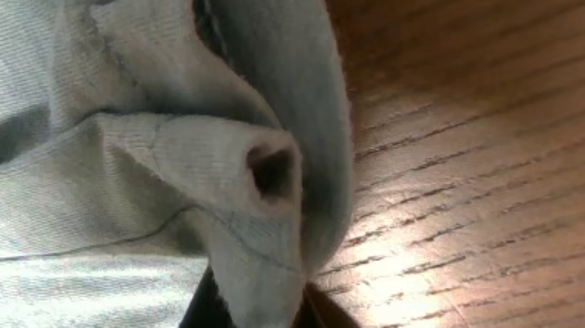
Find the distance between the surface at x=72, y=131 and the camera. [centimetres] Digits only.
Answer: 7
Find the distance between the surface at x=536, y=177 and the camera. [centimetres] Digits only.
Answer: 9
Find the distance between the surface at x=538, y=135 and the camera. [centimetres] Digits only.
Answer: 8
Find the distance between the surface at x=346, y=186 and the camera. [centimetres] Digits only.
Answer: 8
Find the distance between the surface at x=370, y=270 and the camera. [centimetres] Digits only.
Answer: 10
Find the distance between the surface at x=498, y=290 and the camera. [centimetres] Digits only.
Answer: 10
